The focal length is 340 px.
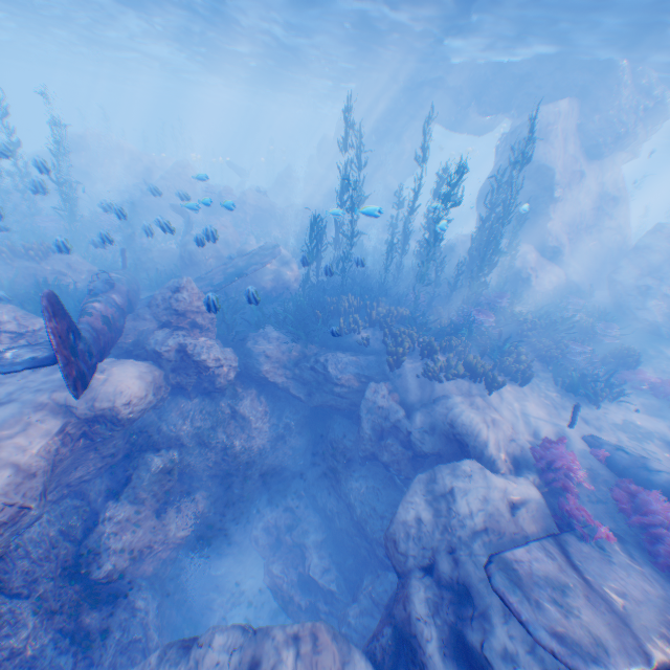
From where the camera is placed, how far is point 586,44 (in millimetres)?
16328

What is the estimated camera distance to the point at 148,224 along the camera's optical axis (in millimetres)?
11922

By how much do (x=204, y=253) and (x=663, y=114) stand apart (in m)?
26.5

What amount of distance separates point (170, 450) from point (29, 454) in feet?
11.1

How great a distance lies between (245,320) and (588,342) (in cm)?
1427

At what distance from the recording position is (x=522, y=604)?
4.85 m

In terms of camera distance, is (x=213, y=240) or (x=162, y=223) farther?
(x=213, y=240)

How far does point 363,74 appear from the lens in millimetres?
28000

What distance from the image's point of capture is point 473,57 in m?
20.2

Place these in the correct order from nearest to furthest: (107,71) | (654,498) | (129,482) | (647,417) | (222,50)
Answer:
(654,498) < (129,482) < (647,417) < (222,50) < (107,71)

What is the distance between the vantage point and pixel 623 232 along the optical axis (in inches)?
795

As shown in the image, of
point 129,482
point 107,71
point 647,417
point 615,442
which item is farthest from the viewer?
point 107,71

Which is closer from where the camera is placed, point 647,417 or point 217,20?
point 647,417

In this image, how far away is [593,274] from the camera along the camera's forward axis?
20.1m

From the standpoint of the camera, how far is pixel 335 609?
34.2ft

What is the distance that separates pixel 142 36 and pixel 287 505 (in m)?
35.3

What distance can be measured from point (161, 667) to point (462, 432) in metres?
7.60

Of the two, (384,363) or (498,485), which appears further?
(384,363)

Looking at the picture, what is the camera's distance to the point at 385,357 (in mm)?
11766

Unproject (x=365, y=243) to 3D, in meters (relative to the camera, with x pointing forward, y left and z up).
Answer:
(28.80, -2.65, 7.87)

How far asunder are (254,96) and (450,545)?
5929 cm

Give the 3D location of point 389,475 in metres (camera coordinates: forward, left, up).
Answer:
(10.65, -1.75, -4.48)

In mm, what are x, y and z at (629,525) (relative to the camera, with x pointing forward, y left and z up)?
(7414, -6522, -4205)
